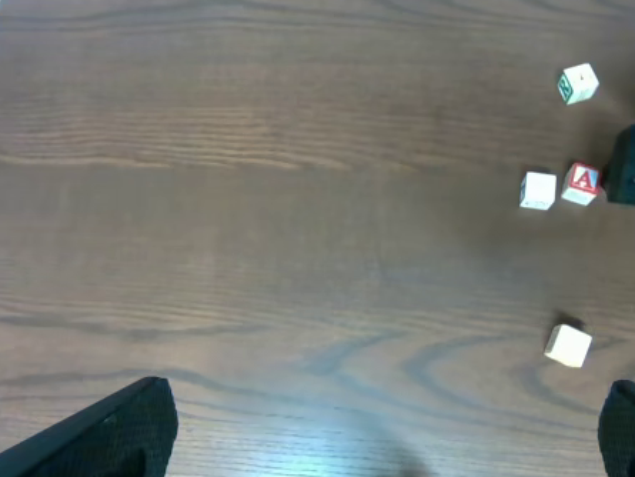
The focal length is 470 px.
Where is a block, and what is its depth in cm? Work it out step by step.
Position in the image: (571, 340)
Opposite edges: (549, 338), (585, 352)
Apparent size = √((585 − 549)² + (352 − 338)²) = 39 px
Actual size ≈ 3.4 cm
Distance from the camera = focal length × actual size / apparent size = 470 × 3.4 / 39 = 41.0 cm
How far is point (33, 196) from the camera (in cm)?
54.8
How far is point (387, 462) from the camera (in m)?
0.443
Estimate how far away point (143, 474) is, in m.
0.085
